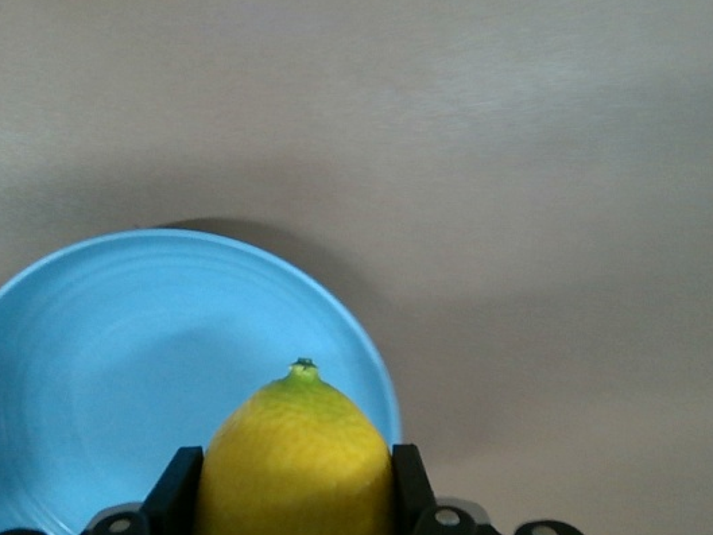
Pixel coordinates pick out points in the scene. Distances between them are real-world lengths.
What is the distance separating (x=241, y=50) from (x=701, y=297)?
9.58 inches

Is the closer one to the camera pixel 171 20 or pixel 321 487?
pixel 321 487

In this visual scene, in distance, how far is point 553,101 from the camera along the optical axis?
0.23 metres

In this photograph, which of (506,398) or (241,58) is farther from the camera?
(506,398)

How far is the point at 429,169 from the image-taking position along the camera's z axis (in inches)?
9.21

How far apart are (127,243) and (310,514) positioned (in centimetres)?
13.5

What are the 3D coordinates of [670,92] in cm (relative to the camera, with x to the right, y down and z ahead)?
(13.8, -7.7, 23.6)

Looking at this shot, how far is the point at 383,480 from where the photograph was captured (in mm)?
136

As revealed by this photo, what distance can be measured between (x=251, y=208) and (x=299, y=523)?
0.470 feet

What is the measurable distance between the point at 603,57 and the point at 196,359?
224 millimetres

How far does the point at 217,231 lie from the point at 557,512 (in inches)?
9.05

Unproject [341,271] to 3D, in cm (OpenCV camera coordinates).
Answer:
(-0.7, 0.2, 24.1)

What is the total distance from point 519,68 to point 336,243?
0.11 m

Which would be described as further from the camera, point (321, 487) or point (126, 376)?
point (126, 376)

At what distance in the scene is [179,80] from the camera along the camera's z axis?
0.709ft

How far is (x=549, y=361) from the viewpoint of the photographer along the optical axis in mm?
260

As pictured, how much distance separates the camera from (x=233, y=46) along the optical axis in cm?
21.5

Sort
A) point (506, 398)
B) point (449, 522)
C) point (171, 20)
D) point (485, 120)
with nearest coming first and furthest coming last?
point (449, 522)
point (171, 20)
point (485, 120)
point (506, 398)

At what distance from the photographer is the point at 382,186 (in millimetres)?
234

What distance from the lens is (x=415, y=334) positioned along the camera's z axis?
0.822ft

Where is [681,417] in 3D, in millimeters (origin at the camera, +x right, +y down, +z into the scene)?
(167, 77, 273)

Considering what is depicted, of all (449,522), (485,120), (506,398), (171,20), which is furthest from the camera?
(506,398)

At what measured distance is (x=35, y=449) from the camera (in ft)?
0.76
